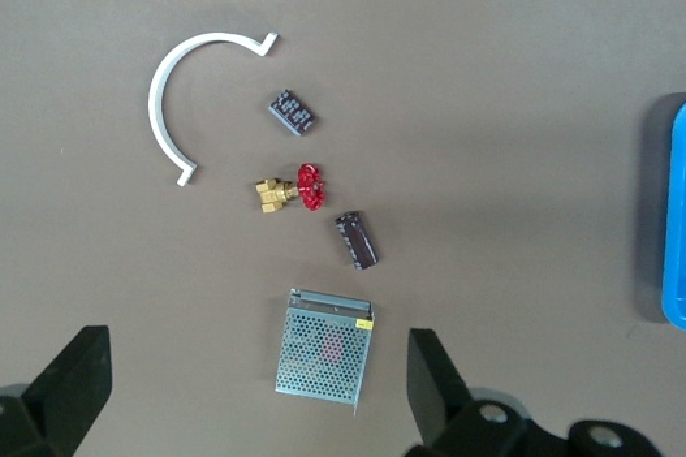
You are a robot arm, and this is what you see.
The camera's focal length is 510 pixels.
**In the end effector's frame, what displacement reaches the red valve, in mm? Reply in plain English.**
Using the gripper's own axes, the move from the fingertips to the red valve is 31 mm right, 6 mm up and 385 mm forward.

